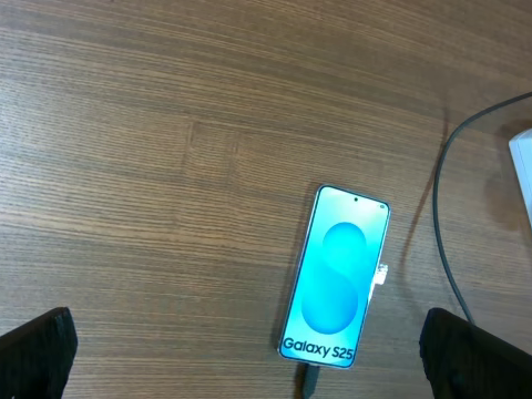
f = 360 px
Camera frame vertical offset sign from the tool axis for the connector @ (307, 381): down
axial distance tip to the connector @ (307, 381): 13.2 centimetres
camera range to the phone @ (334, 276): 30.0 centimetres
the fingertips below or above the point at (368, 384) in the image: above
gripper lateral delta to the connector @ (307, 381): 4.7 centimetres to the right
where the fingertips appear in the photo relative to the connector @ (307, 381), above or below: above
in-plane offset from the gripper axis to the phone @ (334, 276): 6.9 centimetres to the right, 11.7 centimetres down
